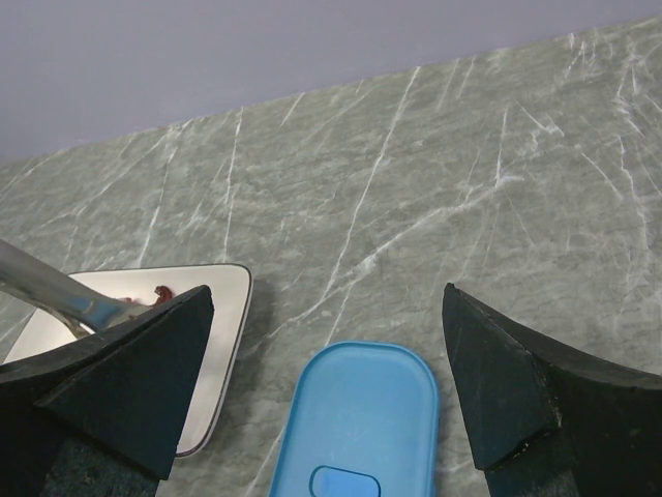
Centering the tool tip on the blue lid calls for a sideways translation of 18mm right.
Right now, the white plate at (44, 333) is 390mm from the gripper tips.
